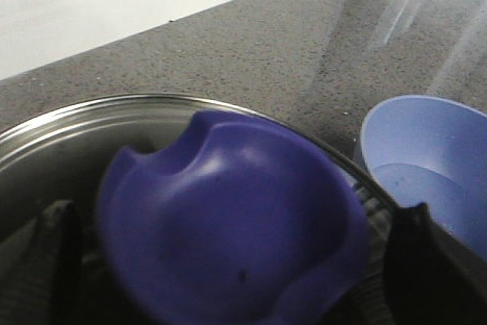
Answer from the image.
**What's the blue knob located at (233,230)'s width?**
My estimate is 5.4 cm.

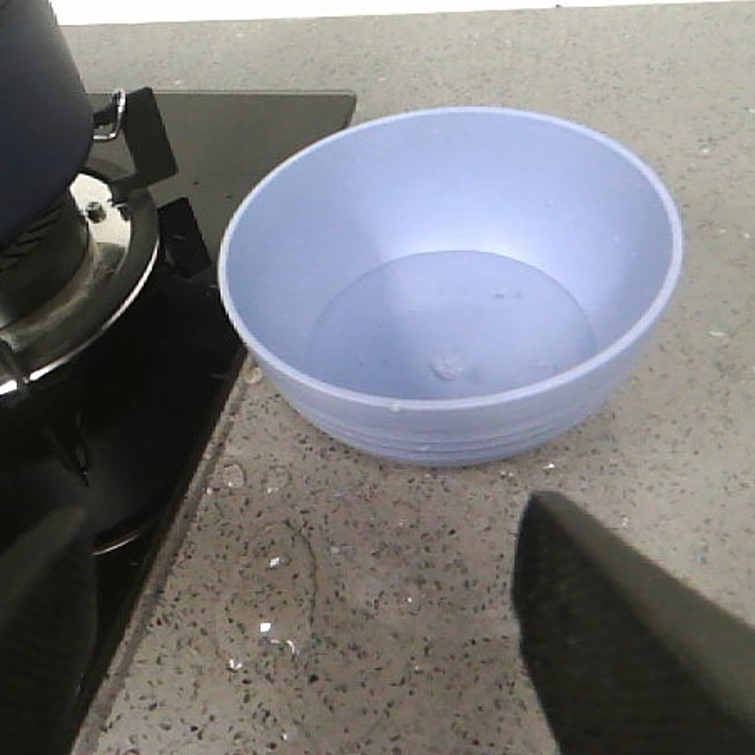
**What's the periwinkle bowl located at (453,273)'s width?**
My estimate is 13.5 cm.

